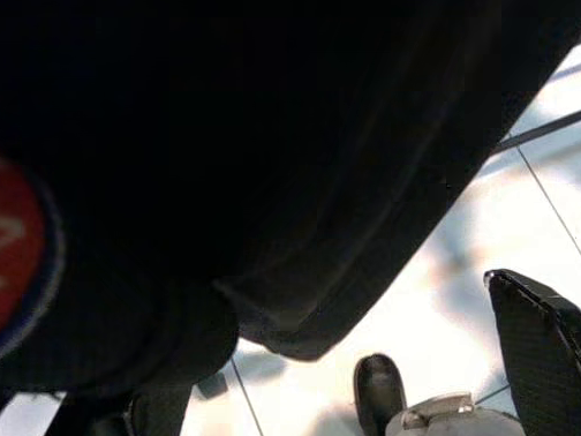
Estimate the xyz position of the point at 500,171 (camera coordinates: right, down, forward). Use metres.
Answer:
(0.335, -0.074, 0.728)

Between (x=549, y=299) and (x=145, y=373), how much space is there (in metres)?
0.068

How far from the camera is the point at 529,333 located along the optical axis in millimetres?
85

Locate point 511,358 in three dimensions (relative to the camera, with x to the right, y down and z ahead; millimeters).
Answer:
(45, 29, 93)

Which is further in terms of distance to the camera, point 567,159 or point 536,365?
point 567,159

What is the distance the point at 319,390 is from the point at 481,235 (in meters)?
0.327

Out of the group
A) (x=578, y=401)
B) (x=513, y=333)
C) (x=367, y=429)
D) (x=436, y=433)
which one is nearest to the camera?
(x=578, y=401)

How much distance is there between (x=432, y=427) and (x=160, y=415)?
0.309m

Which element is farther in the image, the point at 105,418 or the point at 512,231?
the point at 512,231

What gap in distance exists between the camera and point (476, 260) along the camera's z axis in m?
0.679

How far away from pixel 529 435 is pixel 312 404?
0.571m

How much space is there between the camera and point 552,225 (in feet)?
2.307

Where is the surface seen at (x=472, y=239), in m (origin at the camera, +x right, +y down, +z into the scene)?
(0.272, 0.032, 0.690)

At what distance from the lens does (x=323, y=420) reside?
2.008 feet

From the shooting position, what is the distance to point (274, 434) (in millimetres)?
605

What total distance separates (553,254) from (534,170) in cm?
13.9

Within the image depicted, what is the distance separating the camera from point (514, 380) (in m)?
0.092

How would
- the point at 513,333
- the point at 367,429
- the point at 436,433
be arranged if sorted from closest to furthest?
the point at 513,333 < the point at 436,433 < the point at 367,429

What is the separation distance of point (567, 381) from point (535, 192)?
736 millimetres

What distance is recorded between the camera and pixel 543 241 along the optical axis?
2.277 feet

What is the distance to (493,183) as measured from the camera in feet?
2.364

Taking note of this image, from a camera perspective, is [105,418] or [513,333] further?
[513,333]

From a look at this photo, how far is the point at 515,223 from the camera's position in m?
0.702
